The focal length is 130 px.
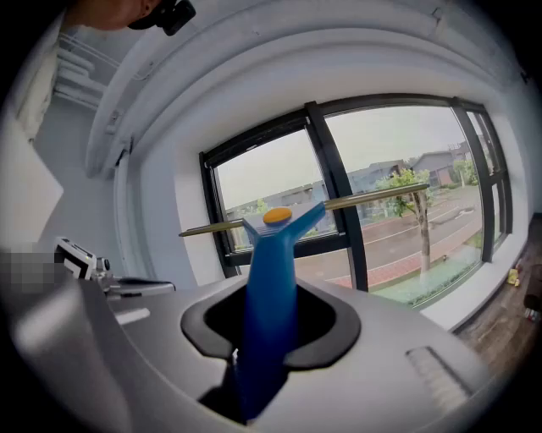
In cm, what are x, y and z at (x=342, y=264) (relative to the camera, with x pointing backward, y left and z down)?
(-75.8, -44.5, 33.7)

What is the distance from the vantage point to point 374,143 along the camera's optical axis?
2.109 feet

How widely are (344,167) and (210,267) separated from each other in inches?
40.97

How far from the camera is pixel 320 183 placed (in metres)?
0.782

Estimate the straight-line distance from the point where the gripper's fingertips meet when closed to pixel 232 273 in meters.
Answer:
0.958

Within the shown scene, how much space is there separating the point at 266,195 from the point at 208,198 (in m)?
0.438

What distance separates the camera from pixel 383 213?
2.118 ft

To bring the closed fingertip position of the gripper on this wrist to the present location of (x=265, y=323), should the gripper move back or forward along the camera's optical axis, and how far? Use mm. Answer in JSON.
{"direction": "back", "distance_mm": 45}

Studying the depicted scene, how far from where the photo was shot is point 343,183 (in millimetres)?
644

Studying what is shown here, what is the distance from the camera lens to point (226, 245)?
90.7 cm

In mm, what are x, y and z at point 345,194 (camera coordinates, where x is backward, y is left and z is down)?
(-644, -386, -101)

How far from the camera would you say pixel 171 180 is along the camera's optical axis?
0.675 meters

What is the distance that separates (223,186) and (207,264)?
0.591 metres

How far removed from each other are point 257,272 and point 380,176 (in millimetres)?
916

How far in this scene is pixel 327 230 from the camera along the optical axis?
76.1 centimetres

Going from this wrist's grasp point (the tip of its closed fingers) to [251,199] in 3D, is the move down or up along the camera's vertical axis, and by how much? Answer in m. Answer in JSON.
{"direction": "up", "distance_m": 0.156}

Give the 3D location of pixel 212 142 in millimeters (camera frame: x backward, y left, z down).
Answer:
(-843, 471, -539)

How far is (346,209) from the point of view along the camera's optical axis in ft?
2.122

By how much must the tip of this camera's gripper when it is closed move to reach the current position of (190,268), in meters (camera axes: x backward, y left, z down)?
(-0.542, 0.500, 0.276)

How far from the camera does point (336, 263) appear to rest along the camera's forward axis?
30.14 inches

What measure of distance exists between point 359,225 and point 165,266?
1307mm

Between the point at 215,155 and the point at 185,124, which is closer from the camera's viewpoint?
the point at 185,124

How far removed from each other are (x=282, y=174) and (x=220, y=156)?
483mm
